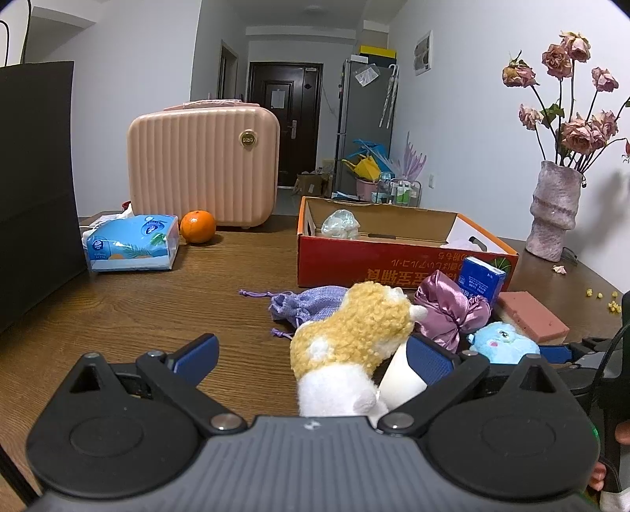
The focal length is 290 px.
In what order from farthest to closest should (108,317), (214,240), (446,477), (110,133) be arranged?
(110,133), (214,240), (108,317), (446,477)

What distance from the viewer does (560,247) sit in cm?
55.3

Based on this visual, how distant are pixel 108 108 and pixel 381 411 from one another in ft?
11.088

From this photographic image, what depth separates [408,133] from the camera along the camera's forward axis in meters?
2.341

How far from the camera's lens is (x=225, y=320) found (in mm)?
305

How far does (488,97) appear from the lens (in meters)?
1.089

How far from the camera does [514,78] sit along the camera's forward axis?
1.167 feet

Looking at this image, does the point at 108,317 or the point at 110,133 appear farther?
the point at 110,133

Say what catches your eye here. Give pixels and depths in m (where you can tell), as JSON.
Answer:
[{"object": "white foam cylinder", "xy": [401, 383], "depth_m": 0.181}, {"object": "black panel", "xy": [35, 184]}, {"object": "yellow-and-white plush animal", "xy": [351, 338], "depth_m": 0.195}, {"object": "tissue pack", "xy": [131, 242], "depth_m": 0.360}, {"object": "pink suitcase", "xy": [200, 166], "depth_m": 0.496}]

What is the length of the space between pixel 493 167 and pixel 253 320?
1.318m

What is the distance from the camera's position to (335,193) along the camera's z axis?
3097 millimetres

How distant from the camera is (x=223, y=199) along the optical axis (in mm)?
525

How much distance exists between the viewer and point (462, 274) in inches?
12.76

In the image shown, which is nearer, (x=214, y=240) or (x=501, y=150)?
(x=214, y=240)

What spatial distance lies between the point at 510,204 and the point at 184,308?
48.93 inches

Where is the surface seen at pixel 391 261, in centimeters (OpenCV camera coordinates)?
(9.7, -0.2, 36.3)

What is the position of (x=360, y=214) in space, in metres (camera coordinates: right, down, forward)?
(0.091, -0.096, 0.569)

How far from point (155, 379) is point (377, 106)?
3.211 metres
